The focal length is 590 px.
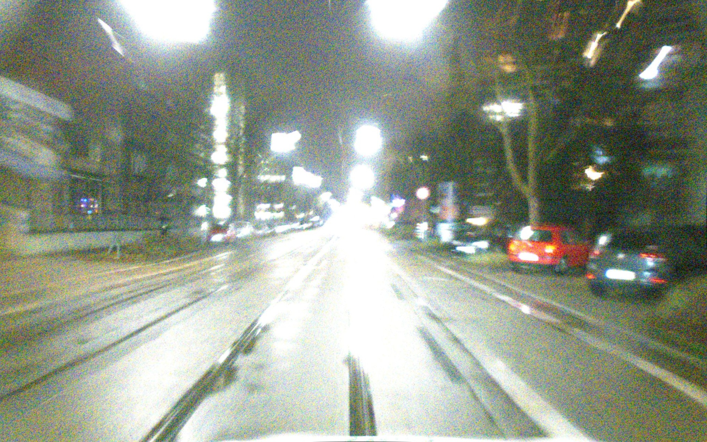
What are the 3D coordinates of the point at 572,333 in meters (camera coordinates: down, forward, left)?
(1.58, 8.44, -3.03)

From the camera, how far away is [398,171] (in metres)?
36.7

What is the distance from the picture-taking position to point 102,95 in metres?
49.8

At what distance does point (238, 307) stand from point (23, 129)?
19.5 meters

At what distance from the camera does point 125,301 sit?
11.4 m

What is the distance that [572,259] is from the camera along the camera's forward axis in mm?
18783

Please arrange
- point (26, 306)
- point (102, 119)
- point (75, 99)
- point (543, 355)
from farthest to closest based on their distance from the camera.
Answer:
point (102, 119), point (75, 99), point (26, 306), point (543, 355)

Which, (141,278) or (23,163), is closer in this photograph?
(141,278)

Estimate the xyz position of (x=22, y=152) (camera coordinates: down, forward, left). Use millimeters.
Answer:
(-2618, 25075, 14203)

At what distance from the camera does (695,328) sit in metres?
7.61

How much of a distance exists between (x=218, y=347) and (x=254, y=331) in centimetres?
108

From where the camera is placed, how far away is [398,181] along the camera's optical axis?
36.9 meters

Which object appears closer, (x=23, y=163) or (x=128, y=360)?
(x=128, y=360)

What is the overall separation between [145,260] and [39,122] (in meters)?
7.81

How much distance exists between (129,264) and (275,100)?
2545 cm

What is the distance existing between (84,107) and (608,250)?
44427 mm

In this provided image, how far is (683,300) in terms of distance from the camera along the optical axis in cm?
871

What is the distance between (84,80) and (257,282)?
3847cm

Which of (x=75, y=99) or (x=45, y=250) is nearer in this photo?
(x=45, y=250)

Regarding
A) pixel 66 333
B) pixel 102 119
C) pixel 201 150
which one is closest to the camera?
pixel 66 333

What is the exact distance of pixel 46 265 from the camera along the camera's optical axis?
2158 centimetres

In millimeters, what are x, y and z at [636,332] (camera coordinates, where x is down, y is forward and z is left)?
(1576, 8512, -3973)

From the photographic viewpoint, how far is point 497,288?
14.6 m
